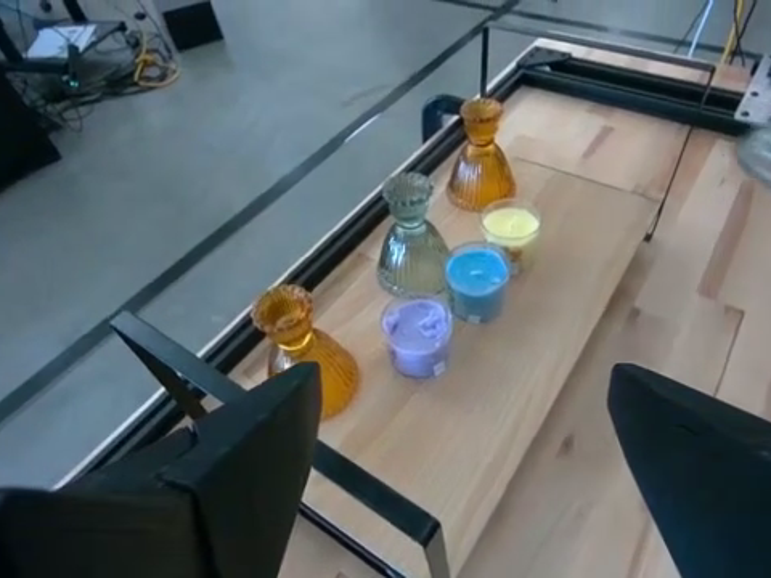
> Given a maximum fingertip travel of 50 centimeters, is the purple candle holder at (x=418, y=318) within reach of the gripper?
yes
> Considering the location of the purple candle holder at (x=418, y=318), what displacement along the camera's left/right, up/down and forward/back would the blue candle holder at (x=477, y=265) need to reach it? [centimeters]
4.7 to the left, 4.0 down and 2.8 back
